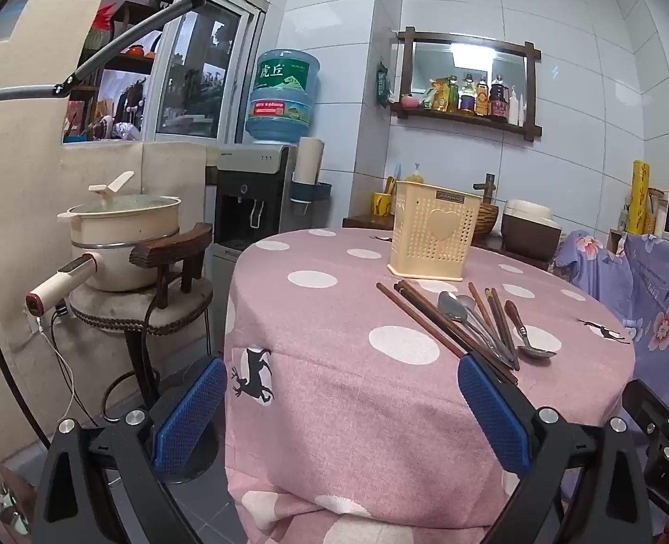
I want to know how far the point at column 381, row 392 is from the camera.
Approximately 200 millimetres.
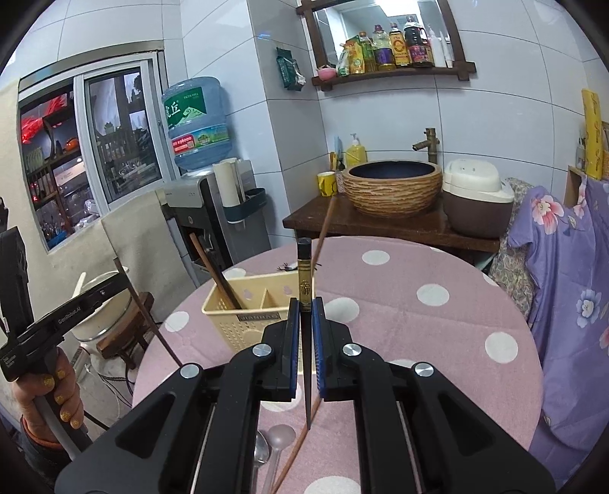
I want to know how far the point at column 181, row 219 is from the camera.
Approximately 954 millimetres.
